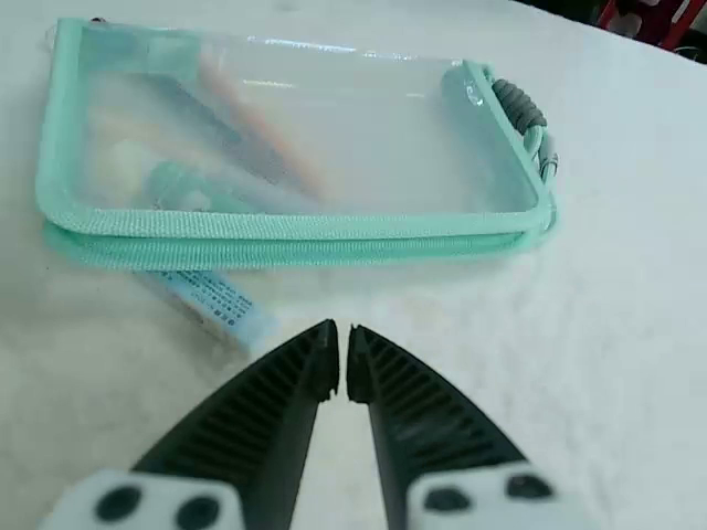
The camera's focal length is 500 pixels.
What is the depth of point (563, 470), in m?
0.195
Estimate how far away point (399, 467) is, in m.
0.086
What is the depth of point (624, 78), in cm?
36.8
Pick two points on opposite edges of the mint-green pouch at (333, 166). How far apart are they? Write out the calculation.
Physical span ≈ 21.9 cm
Opposite edges: (41, 138), (550, 188)
Apparent span = √((550 - 41)² + (188 - 138)²) = 511 px
